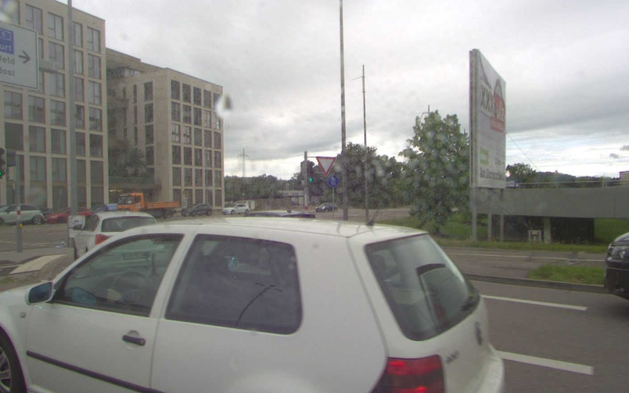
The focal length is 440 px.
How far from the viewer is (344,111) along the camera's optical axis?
18.7m

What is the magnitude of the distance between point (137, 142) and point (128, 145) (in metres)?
1.55

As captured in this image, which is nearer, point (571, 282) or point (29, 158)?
point (571, 282)

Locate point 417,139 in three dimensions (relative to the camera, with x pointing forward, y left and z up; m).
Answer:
(32.88, -7.62, 4.06)

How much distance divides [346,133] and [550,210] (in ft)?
36.9

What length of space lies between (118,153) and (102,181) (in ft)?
61.3

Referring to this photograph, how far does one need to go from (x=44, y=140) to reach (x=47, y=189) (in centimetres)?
601

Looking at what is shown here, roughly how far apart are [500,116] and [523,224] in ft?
50.4

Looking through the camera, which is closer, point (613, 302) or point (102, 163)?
point (613, 302)

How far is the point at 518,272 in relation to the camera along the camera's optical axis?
9.50 meters

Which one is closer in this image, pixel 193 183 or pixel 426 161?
pixel 426 161

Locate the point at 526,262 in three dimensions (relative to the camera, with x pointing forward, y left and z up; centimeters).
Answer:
(1061, -504, -151)

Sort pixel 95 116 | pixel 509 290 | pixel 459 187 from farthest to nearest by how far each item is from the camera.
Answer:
pixel 95 116
pixel 459 187
pixel 509 290

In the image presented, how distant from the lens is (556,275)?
874cm

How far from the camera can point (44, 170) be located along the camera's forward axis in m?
54.0

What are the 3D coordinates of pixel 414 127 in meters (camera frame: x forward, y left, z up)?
(31.98, -7.20, 4.75)

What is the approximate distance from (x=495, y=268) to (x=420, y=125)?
2329 cm

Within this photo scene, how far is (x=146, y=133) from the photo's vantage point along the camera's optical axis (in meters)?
75.1

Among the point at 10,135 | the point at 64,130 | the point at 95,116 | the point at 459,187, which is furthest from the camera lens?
the point at 95,116

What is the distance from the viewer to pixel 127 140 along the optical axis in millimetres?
76062

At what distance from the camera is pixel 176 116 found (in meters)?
74.2

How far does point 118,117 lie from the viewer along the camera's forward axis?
7814 centimetres

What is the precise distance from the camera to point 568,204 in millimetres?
20354
